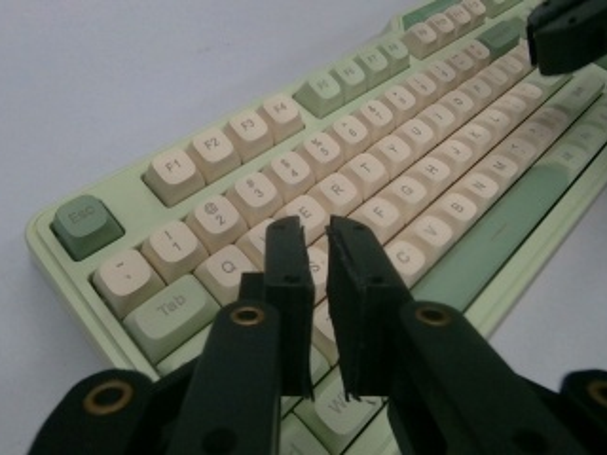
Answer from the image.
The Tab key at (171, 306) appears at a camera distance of 12.9 cm.
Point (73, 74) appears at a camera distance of 23.7 cm.
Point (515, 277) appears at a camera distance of 16.7 cm.
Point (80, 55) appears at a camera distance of 24.9 cm.
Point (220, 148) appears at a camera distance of 16.5 cm.
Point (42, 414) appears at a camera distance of 13.3 cm.
